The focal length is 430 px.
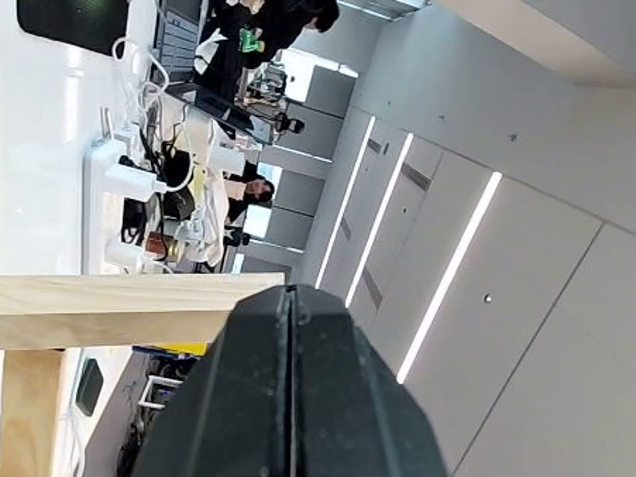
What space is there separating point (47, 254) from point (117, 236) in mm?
168

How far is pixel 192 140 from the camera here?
121.1cm

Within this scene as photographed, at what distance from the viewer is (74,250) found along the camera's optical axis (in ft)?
1.85

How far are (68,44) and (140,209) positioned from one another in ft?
1.07

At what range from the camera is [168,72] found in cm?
82.9

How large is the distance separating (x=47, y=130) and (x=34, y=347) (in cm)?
36.3

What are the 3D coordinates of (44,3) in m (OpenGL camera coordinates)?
(-0.243, 0.208, -0.378)

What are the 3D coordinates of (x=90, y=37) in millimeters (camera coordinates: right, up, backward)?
(-259, 228, -487)

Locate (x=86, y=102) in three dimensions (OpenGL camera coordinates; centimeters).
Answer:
(-28.2, 16.5, -51.4)

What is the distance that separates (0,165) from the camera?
0.35 meters

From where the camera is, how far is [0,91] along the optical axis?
0.34 metres

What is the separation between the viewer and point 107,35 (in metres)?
0.54

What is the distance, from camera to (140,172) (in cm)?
57.2

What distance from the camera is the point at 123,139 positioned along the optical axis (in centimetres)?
63.3

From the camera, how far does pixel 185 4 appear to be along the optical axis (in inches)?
33.68
